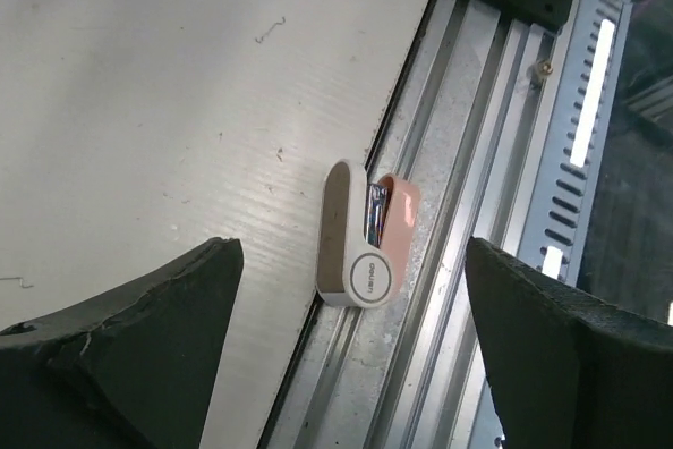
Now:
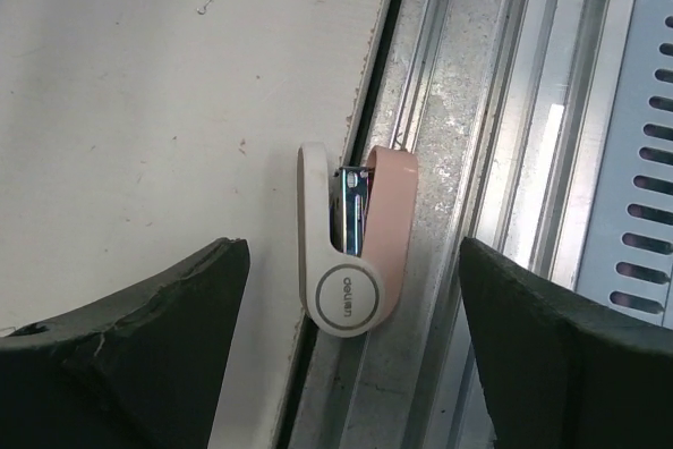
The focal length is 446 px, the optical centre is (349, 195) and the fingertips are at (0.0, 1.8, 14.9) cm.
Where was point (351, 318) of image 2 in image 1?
[372, 294]
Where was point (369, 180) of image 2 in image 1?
[388, 197]
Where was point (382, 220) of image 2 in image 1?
[394, 226]
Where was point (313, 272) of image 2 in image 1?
[349, 256]
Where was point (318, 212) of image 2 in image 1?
[357, 212]
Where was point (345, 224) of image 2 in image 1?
[368, 225]
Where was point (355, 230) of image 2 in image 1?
[375, 230]
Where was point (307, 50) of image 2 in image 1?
[340, 93]
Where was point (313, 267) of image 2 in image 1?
[350, 251]
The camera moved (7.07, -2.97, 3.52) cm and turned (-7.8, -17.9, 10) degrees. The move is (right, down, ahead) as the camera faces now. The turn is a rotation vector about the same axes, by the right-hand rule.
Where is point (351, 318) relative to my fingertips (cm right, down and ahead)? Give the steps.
Match in image 1: (372, 294)
Lens distortion: small
Corrected for the turn = (372, 294) rotated by (7.8, 17.9, -10) degrees = (529, 218)
Disparity in x = 529 - 351 = 178 px
Pixels from centre = 529 - 349 = 180 px
Depth = (focal length * move right - pixels from centre * move ahead) / disparity = (446 * 7.07 - 180 * 3.52) / 178 = (3153.22 - 633.6) / 178 = 2519.62 / 178 = 14.2 cm
Right of the camera = (x - centre x) * depth / focal length = (351 - 349) * 14.2 / 446 = 0.1 cm
Down from the camera = (y - centre y) * depth / focal length = (318 - 195) * 14.2 / 446 = 3.9 cm
Offset = (right, down, depth) - fingertips = (0.1, 3.9, 14.2) - (0.0, 1.8, 14.9) = (0.1, 2.1, -0.7) cm
Would the fingertips close on that exact spot? yes
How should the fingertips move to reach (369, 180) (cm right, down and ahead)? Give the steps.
Match in image 1: (388, 197)
Lens distortion: small
Corrected for the turn = (388, 197) rotated by (7.8, 17.9, -10) degrees = (532, 113)
Disparity in x = 532 - 369 = 163 px
Pixels from centre = 532 - 349 = 183 px
Depth = (focal length * move right - pixels from centre * move ahead) / disparity = (446 * 7.07 - 183 * 3.52) / 163 = (3153.22 - 644.16) / 163 = 2509.06 / 163 = 15.4 cm
Right of the camera = (x - centre x) * depth / focal length = (369 - 349) * 15.4 / 446 = 0.7 cm
Down from the camera = (y - centre y) * depth / focal length = (180 - 195) * 15.4 / 446 = -0.5 cm
Offset = (right, down, depth) - fingertips = (0.7, -0.5, 15.4) - (0.0, 1.8, 14.9) = (0.7, -2.3, 0.5) cm
Would the fingertips close on that exact spot? no
